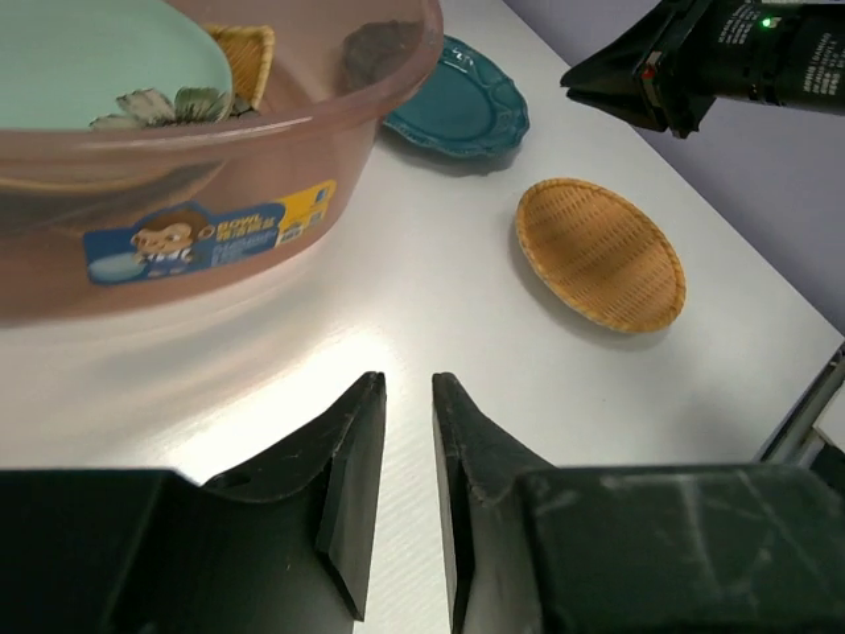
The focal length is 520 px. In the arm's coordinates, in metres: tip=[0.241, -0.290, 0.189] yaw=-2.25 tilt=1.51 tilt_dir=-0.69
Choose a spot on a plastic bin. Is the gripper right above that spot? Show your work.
Plastic bin: pixel (200, 200)
Going straight down, the gripper lands at: (315, 531)
Offset right in the picture ≈ -0.087 m
Offset up in the picture ≈ 0.119 m
Picture right, in the arm's axes = (cos(yaw), sin(yaw)) = (cos(-2.25), sin(-2.25)) = (-0.628, -0.778)
Picture up, in the arm's axes = (-sin(yaw), cos(yaw)) = (0.778, -0.628)
Move = offset right × picture right + offset up × picture up = -0.087 × (-0.628, -0.778) + 0.119 × (0.778, -0.628) = (0.147, -0.007) m
Target = tip + move = (0.241, -0.290) + (0.147, -0.007) = (0.388, -0.297) m
Length of the move = √(0.147² + (-0.007)²) = 0.147 m
Lined up (within 0.02 m)? 0.147 ≥ 0.02, so no
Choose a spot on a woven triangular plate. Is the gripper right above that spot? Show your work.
Woven triangular plate: pixel (246, 53)
Going straight down, the gripper lands at: (315, 531)
Offset right in the picture ≈ -0.105 m
Offset up in the picture ≈ 0.329 m
Picture right, in the arm's axes = (cos(yaw), sin(yaw)) = (cos(-2.25), sin(-2.25)) = (-0.628, -0.778)
Picture up, in the arm's axes = (-sin(yaw), cos(yaw)) = (0.778, -0.628)
Move = offset right × picture right + offset up × picture up = -0.105 × (-0.628, -0.778) + 0.329 × (0.778, -0.628) = (0.322, -0.125) m
Target = tip + move = (0.241, -0.290) + (0.322, -0.125) = (0.563, -0.415) m
Length of the move = √(0.322² + (-0.125)²) = 0.345 m
Lined up (within 0.02 m)? 0.345 ≥ 0.02, so no
